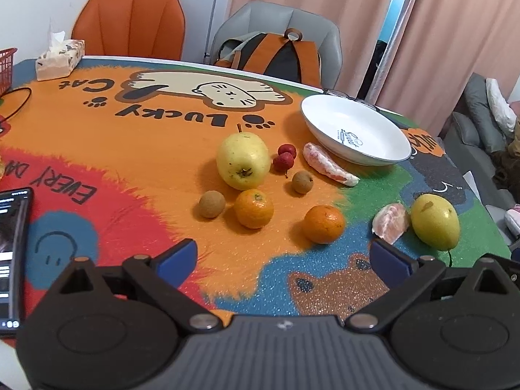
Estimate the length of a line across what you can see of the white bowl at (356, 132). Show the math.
True size: about 19.7 cm
Opposite edges: (301, 104), (406, 158)
Apparent size = sqrt((406 - 301)^2 + (158 - 104)^2) = 118 px
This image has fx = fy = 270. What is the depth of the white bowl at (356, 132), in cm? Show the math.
Distance = focal length * true size / apparent size = 270 * 19.7 / 118 = 45.1 cm
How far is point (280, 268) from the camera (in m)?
0.245
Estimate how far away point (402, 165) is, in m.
0.466
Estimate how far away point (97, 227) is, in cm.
21.6
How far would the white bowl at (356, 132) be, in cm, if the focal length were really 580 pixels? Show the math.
Distance = focal length * true size / apparent size = 580 * 19.7 / 118 = 96.8 cm
